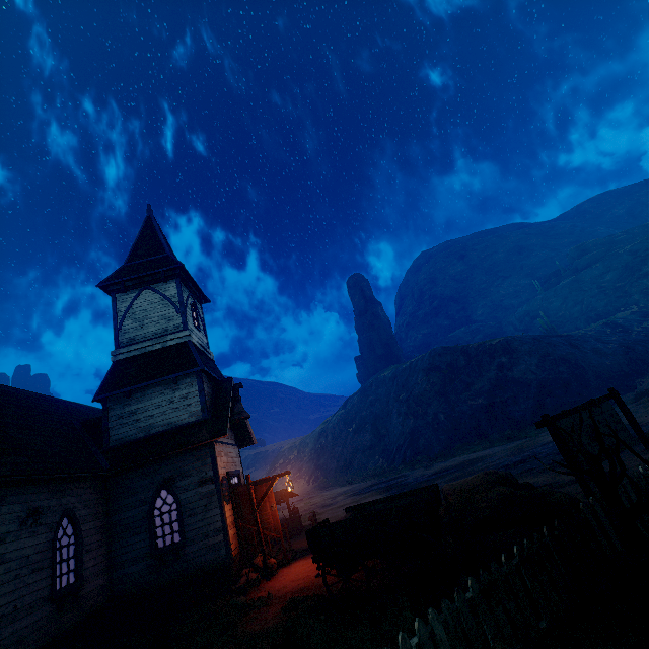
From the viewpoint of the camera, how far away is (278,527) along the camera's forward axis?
41.3 ft

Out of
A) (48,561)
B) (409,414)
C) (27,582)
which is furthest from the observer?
(409,414)

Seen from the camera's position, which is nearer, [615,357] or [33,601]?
[33,601]

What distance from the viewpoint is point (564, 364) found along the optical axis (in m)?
32.2

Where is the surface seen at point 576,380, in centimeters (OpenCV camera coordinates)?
(2332, 521, 3003)

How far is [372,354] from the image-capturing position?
2874 inches

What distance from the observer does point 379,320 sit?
249ft

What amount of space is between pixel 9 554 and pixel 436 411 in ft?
117

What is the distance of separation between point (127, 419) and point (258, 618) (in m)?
8.68

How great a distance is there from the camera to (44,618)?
834cm

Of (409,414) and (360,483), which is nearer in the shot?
(360,483)

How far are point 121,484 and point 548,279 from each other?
85712 mm

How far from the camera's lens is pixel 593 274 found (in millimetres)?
56906

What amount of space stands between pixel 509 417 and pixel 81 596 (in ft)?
107

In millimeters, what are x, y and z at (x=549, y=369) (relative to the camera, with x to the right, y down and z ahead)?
(22193, 4459, 32062)

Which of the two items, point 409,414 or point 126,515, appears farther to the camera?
point 409,414

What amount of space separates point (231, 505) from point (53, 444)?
6606mm

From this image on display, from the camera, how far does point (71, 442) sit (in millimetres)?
12273

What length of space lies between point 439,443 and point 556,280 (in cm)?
5585

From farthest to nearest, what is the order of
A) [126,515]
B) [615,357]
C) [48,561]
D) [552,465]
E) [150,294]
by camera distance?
1. [615,357]
2. [150,294]
3. [552,465]
4. [126,515]
5. [48,561]

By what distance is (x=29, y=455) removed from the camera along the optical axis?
31.0 feet

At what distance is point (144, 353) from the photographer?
14.4 metres

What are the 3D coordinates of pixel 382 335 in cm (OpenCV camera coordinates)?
(1334, 244, 7425)
